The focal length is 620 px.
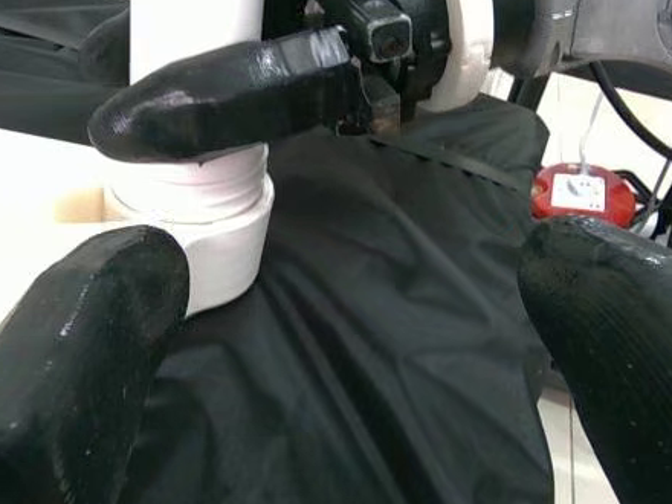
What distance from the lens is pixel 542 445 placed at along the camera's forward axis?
0.183 m

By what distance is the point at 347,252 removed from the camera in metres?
0.238

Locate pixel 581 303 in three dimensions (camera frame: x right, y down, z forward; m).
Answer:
(0.032, 0.007, 0.083)

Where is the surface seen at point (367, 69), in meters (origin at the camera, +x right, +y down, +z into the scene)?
(0.009, -0.050, 0.168)

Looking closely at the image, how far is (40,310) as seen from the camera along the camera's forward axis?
0.066m

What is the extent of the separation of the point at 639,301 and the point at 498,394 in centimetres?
13.2

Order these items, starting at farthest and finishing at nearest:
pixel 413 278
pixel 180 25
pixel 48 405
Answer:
pixel 413 278 → pixel 180 25 → pixel 48 405

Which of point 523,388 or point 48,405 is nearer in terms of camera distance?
point 48,405

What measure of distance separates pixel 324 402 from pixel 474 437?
0.045m

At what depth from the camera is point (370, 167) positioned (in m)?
0.293

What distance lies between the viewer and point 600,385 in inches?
3.16

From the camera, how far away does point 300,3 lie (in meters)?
0.182

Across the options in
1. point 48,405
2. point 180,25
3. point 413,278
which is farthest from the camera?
point 413,278

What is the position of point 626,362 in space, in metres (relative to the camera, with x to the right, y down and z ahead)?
(0.034, 0.013, 0.075)

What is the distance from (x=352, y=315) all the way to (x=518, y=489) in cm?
7.2

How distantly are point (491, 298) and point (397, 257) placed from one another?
0.037 meters

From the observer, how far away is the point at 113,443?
7.0 cm

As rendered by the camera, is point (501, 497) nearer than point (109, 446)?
No

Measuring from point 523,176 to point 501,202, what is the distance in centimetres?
3.1

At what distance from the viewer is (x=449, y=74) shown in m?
0.183

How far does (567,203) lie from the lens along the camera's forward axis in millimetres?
960

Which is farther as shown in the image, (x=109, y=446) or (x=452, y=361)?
(x=452, y=361)

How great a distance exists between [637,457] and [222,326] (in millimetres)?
145
